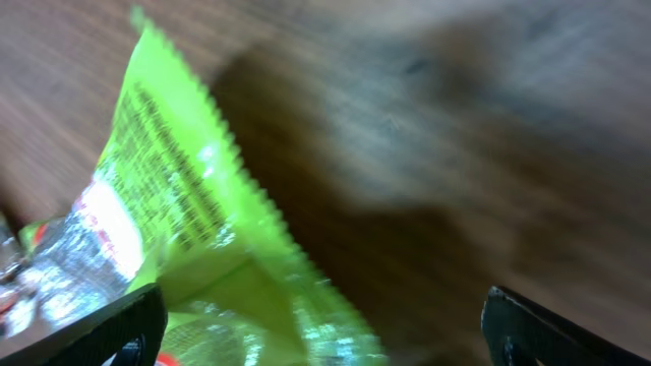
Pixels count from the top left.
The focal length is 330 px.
Camera distance of pixel column 378, row 73 in centimetres? 11.1 centimetres
Camera distance of pixel column 168, row 309 in centimetres? 9.7 centimetres
Camera distance of pixel column 47, row 275 in centimetres? 18.3 centimetres
Camera distance of pixel column 508, row 233 in centimetres? 11.0 centimetres
Camera distance of pixel column 198, row 294 in centimetres? 9.8 centimetres
